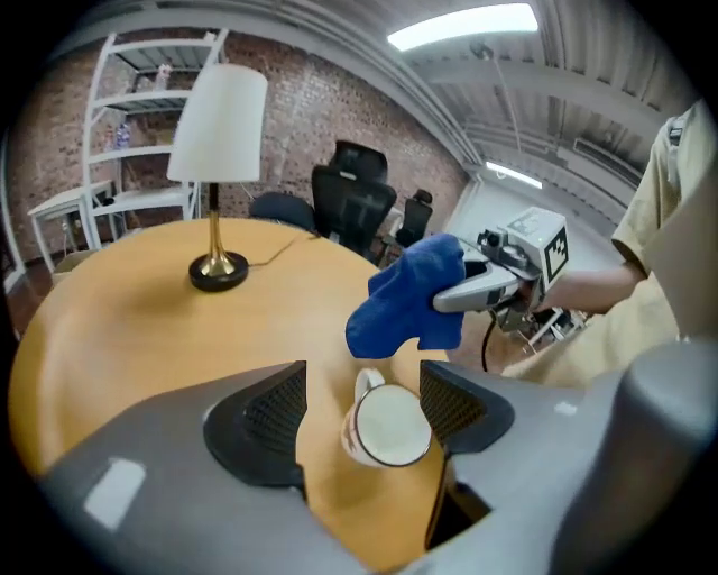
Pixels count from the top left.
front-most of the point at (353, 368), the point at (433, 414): point at (433, 414)
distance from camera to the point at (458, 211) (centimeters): 398.6
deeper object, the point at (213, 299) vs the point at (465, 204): point at (465, 204)
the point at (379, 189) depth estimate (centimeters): 78.5
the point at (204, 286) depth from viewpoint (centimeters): 26.1
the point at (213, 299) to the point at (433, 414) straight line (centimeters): 37.5
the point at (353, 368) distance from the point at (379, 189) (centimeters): 81.3
